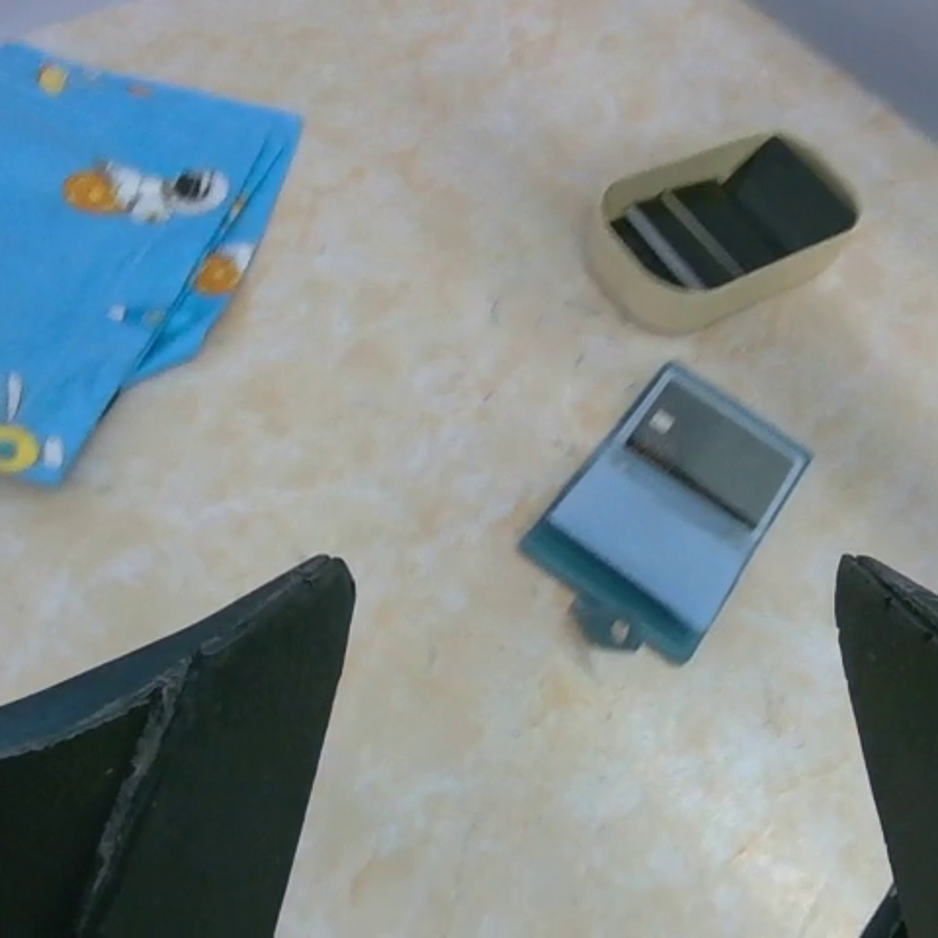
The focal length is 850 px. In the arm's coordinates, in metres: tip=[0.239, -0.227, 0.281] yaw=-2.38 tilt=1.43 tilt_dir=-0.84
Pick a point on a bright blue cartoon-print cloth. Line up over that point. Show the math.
Bright blue cartoon-print cloth: at (20, 215)
Where the gripper would land: (476, 826)
Offset right in the picture ≈ -0.262 m
Offset up in the picture ≈ 0.280 m
Picture right, in the arm's axes = (cos(yaw), sin(yaw)) = (cos(-2.38), sin(-2.38)) = (-0.724, -0.690)
Picture up, in the arm's axes = (-sin(yaw), cos(yaw)) = (0.690, -0.724)
Move = offset right × picture right + offset up × picture up = -0.262 × (-0.724, -0.690) + 0.280 × (0.690, -0.724) = (0.383, -0.022) m
Target = tip + move = (0.239, -0.227) + (0.383, -0.022) = (0.622, -0.249) m
Length of the move = √(0.383² + (-0.022)²) = 0.384 m
Lined up before the move (within 0.02 m)? 0.384 ≥ 0.02, so no
